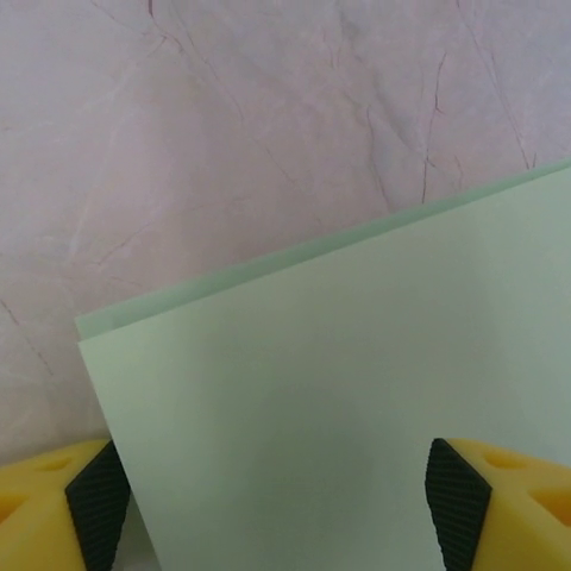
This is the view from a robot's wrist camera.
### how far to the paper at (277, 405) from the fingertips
16 millimeters

